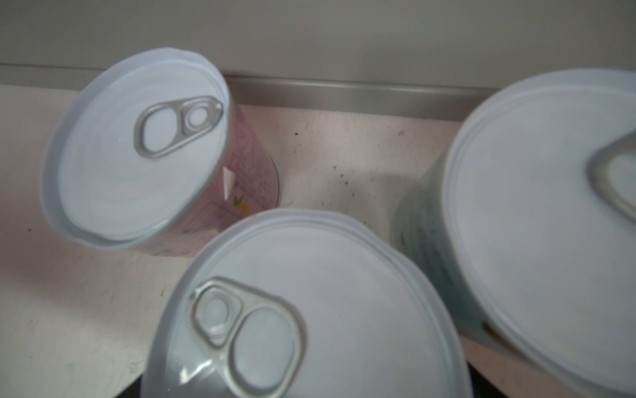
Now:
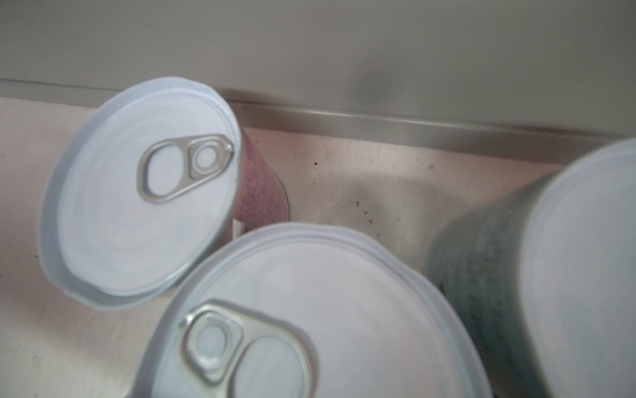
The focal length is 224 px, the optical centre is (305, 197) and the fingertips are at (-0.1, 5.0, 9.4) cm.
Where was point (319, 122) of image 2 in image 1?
[301, 94]
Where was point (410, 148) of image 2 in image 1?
[382, 117]
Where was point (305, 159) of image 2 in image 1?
[287, 130]
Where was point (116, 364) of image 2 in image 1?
[109, 323]
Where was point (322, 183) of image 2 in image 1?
[302, 151]
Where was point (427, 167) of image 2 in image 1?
[398, 133]
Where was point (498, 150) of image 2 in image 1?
[460, 115]
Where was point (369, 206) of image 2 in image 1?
[345, 169]
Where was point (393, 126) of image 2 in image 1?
[367, 93]
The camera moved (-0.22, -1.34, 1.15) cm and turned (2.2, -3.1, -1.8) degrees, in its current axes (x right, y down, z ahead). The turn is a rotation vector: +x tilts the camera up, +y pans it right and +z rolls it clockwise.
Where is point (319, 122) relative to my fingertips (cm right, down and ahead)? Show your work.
Match in image 1: (301, 94)
Lens distortion: small, but non-square pixels can throw off triangulation
Estimated depth: about 12.5 cm
Right of the camera: about 0.8 cm
Down from the camera: about -3.9 cm
Offset = (right, down, depth) - fingertips = (0.8, -3.9, 12.5) - (-0.1, 5.0, 9.4) = (0.9, -8.9, 3.1) cm
If I closed now, would that point be between the fingertips? no
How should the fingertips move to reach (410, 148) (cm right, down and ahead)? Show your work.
Match in image 1: (382, 117)
Lens distortion: small, but non-square pixels can throw off triangulation
Estimated depth: about 12.2 cm
Right of the camera: about 5.8 cm
Down from the camera: about -2.5 cm
Offset = (right, down, depth) - fingertips = (5.8, -2.5, 12.2) - (-0.1, 5.0, 9.4) = (5.9, -7.5, 2.8) cm
If I closed now, would that point be between the fingertips? no
